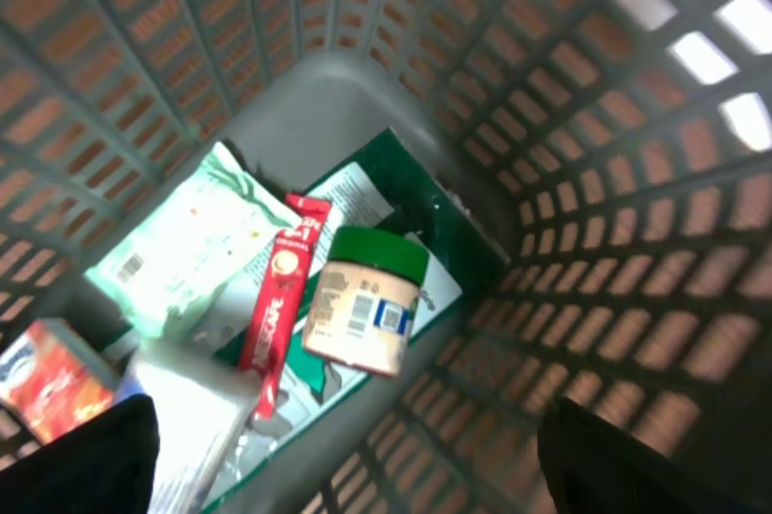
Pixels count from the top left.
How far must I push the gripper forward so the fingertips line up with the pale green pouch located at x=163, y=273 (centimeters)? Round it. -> 21cm
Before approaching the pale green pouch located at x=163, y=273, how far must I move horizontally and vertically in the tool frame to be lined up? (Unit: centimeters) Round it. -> left: 12cm / down: 8cm
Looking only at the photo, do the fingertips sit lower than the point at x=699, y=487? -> no
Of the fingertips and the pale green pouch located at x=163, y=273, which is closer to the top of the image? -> the pale green pouch located at x=163, y=273
